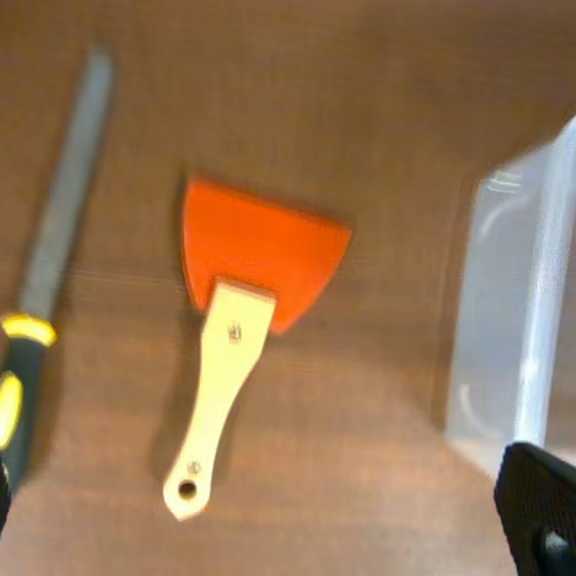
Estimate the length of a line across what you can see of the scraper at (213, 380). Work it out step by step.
Actual size ≈ 17.6 cm
Edge pixels: (171, 511), (270, 204)
Size in the image = sqrt((270 - 171)^2 + (511 - 204)^2) = 323 px
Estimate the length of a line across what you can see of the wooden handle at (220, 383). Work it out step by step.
Actual size ≈ 13.0 cm
Edge pixels: (183, 518), (247, 287)
Size in the image = sqrt((247 - 183)^2 + (518 - 287)^2) = 240 px
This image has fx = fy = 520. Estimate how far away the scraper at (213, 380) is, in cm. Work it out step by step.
Depth = focal length * actual size / size in the image = 520 * 17.6 / 323 = 28.3 cm
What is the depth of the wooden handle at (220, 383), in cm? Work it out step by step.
Depth = focal length * actual size / size in the image = 520 * 13.0 / 240 = 28.2 cm
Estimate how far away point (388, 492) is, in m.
0.303
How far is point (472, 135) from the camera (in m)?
0.308
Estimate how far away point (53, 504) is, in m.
0.285
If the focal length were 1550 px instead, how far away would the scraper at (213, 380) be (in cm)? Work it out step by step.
Depth = focal length * actual size / size in the image = 1550 * 17.6 / 323 = 84.5 cm
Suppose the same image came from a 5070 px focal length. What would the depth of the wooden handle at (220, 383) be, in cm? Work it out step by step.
Depth = focal length * actual size / size in the image = 5070 * 13.0 / 240 = 274.6 cm
